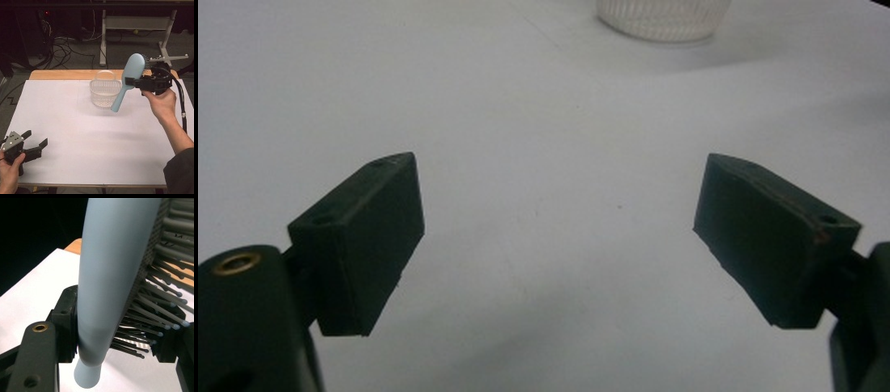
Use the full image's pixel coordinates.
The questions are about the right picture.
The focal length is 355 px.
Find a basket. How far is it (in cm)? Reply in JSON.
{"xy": [662, 18], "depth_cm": 30.3}
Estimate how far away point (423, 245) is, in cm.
14.6
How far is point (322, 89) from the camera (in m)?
0.21
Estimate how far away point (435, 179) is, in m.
0.17
